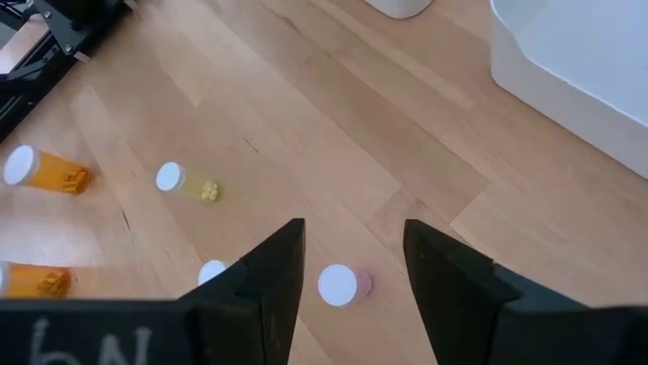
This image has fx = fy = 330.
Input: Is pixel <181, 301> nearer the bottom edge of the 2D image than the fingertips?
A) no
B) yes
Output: B
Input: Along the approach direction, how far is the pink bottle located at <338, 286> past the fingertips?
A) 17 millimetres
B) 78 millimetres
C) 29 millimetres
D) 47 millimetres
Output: B
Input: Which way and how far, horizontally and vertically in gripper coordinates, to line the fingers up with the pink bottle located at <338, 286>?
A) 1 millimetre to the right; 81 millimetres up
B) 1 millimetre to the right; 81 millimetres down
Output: B
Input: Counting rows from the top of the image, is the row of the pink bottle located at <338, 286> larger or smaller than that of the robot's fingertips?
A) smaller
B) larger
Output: B
